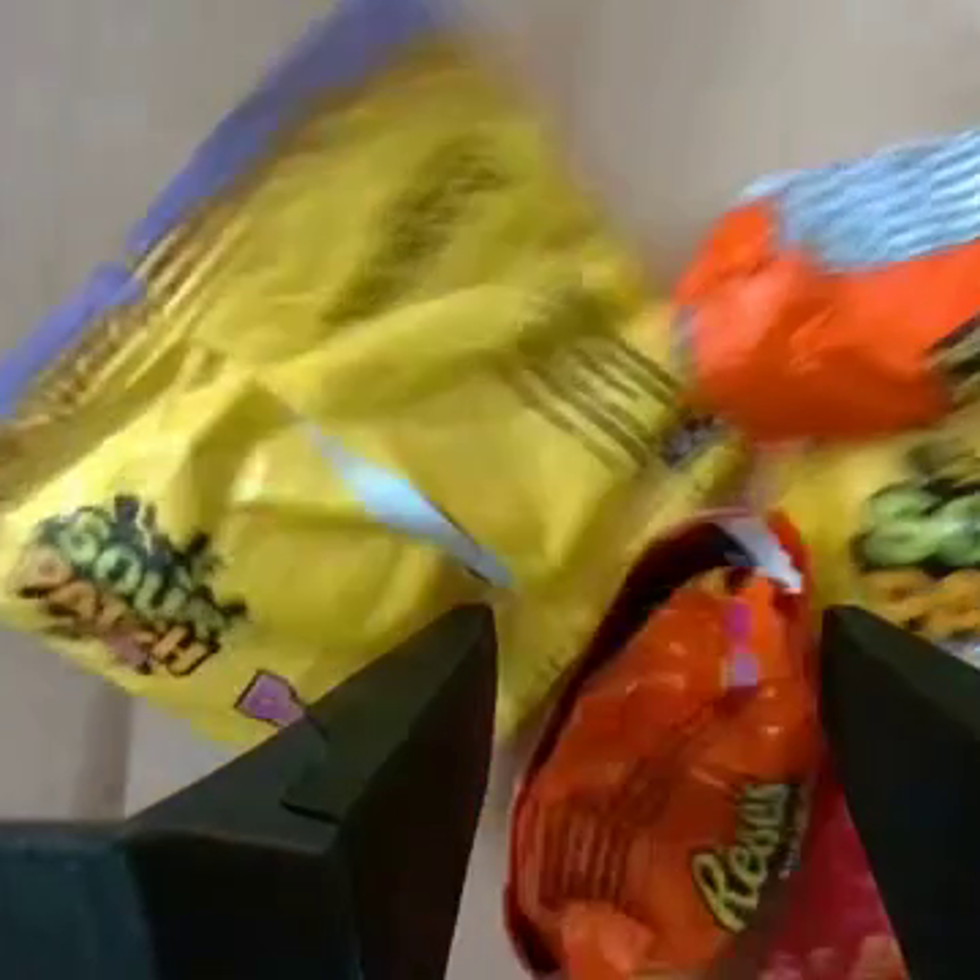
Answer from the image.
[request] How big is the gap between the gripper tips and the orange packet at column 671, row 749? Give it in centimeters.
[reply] 1.2
